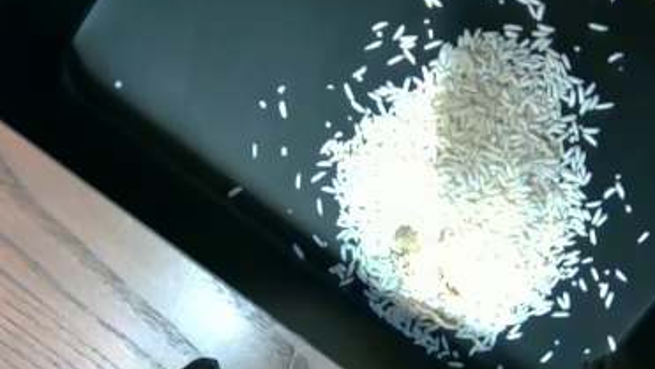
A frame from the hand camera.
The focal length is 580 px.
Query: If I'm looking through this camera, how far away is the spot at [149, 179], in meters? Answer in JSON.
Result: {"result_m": 0.224}
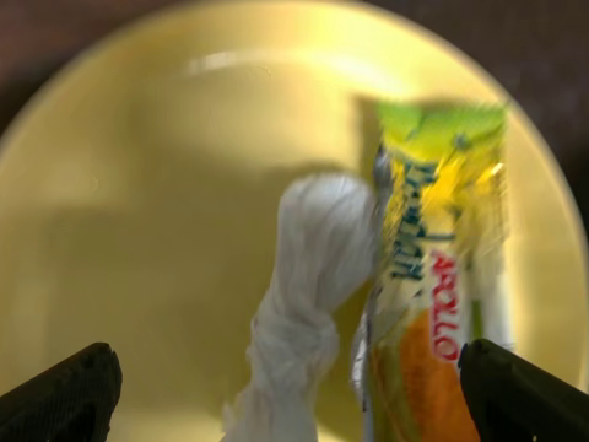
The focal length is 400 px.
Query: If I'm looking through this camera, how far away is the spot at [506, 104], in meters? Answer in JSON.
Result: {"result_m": 0.133}
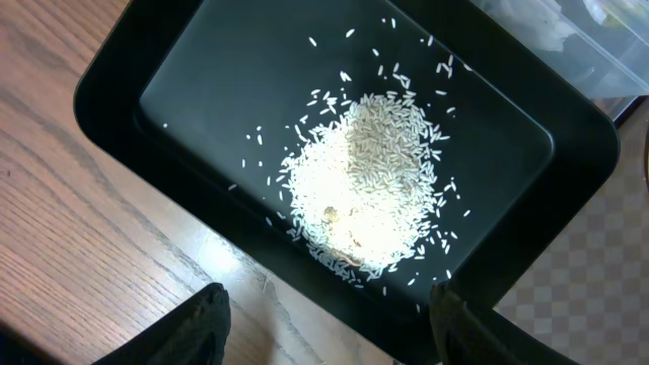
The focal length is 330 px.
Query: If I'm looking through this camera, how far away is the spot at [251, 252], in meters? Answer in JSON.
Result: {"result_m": 0.195}
